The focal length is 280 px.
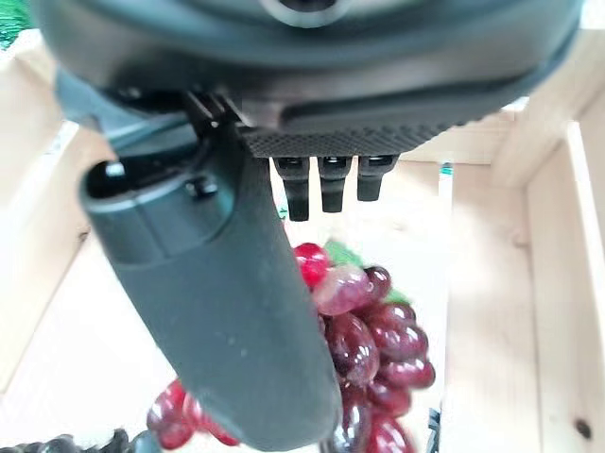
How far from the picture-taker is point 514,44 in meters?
0.045

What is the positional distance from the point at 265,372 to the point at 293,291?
0.022m

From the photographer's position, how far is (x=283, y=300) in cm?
6.8

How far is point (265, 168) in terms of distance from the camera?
69 mm

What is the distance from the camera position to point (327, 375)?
8.9 cm

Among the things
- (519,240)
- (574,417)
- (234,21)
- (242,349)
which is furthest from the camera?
(519,240)

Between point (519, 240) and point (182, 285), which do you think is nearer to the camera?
point (182, 285)

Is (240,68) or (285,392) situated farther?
(285,392)

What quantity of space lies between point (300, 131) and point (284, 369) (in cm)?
6.0

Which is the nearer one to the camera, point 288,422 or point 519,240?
point 288,422

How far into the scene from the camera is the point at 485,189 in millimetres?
233

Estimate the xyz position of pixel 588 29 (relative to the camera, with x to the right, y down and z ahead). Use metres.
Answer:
(0.130, -0.094, 0.125)

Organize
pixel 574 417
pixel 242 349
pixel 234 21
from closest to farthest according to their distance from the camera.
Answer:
pixel 234 21
pixel 242 349
pixel 574 417

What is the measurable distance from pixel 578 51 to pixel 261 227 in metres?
0.183

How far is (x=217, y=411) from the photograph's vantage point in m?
0.076

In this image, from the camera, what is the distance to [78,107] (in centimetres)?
4.9

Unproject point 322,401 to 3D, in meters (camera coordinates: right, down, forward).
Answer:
(0.007, 0.052, 0.089)

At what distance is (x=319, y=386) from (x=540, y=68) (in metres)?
0.091

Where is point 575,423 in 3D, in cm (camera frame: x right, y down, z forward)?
(12.8, 8.8, 12.9)

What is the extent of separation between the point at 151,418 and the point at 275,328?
11.2cm

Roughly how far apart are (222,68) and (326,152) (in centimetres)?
4.0

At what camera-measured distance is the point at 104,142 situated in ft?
0.875

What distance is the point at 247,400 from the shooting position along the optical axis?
76 millimetres
